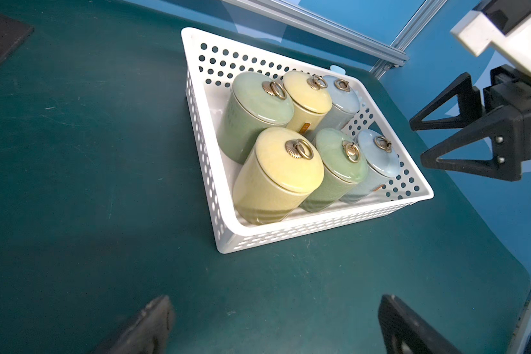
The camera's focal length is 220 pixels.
Work out how far left or right the white perforated basket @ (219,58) is from the claw. Give it in cm. Round it. left: 8
Is the grey-blue tea canister @ (378,152) left or right of the robot hand? right
Determine whether the yellow-green canister @ (281,172) is within 17 centimetres of the end-effector fingertips. Return a boolean. True
